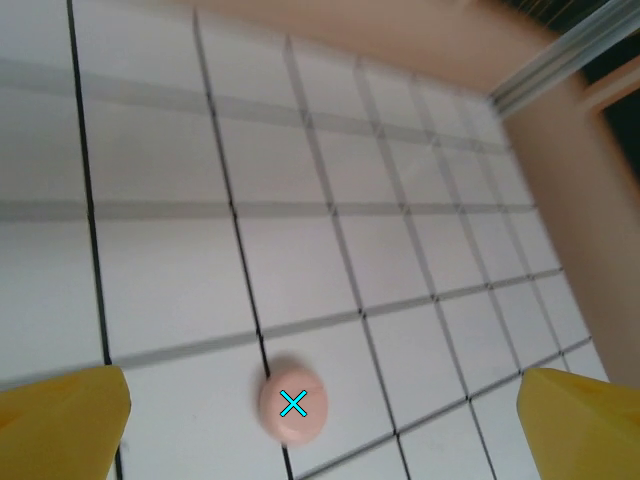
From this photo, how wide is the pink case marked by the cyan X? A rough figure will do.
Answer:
Approximately 5 centimetres.
